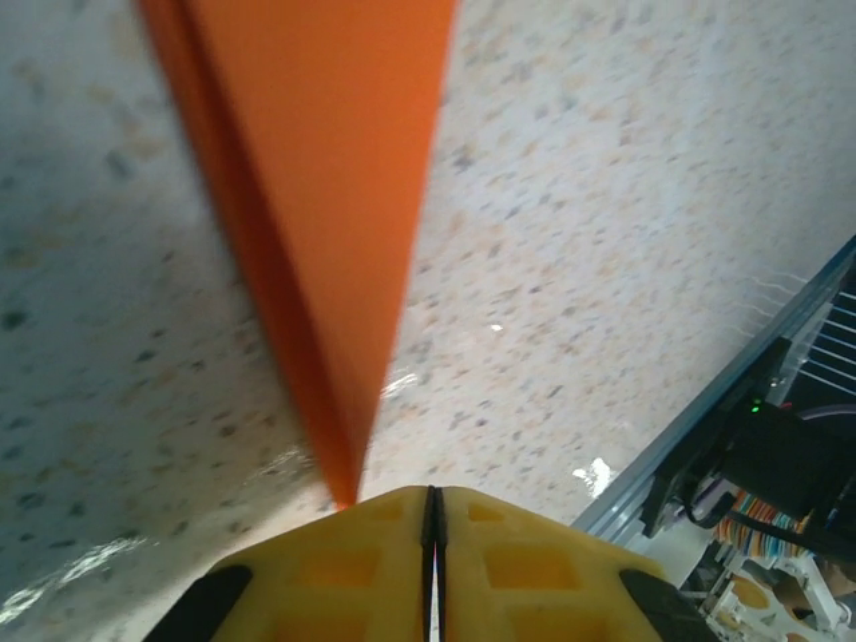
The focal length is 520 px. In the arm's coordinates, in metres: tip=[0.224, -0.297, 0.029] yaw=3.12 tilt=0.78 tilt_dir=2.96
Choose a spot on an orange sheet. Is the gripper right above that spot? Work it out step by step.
Orange sheet: pixel (308, 99)
Going straight down, the gripper lands at: (372, 456)
Error right in the image ≈ -0.004 m
Error up in the image ≈ 0.067 m
Image right, in the arm's axes = (cos(yaw), sin(yaw)) = (cos(3.12), sin(3.12)) = (-1.000, 0.022)
Image up, in the arm's axes = (-sin(yaw), cos(yaw)) = (-0.022, -1.000)
Move = error right * image right + error up * image up = -0.004 * (-1.000, 0.022) + 0.067 * (-0.022, -1.000) = (0.003, -0.067) m
New position = tip + move = (0.224, -0.297) + (0.003, -0.067) = (0.227, -0.364) m
Distance to move = sqrt(0.003^2 + (-0.067)^2) = 0.067 m
Lined up (within 0.02 m)? 0.067 >= 0.02, so no
